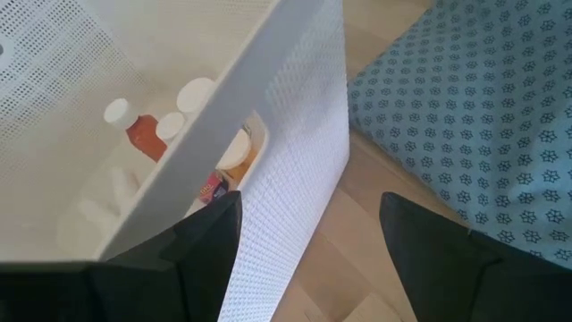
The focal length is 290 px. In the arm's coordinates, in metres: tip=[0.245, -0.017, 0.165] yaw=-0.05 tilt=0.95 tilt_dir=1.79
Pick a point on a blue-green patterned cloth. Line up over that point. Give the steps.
Blue-green patterned cloth: at (461, 97)
Spot straight below the gripper: (368, 281)
Error right in the image ~ 0.109 m
Error up in the image ~ 0.149 m
Image right, in the arm's axes = (cos(yaw), sin(yaw)) = (cos(-0.05), sin(-0.05)) = (0.999, -0.050)
Image up, in the arm's axes = (-sin(yaw), cos(yaw)) = (0.050, 0.999)
Move = error right * image right + error up * image up = 0.109 * (0.999, -0.050) + 0.149 * (0.050, 0.999) = (0.116, 0.143) m
Target = tip + move = (0.245, -0.017) + (0.116, 0.143) = (0.361, 0.126) m
Distance to move = sqrt(0.116**2 + 0.143**2) = 0.184 m
Lined up before the move (within 0.02 m)? 0.184 >= 0.02, so no
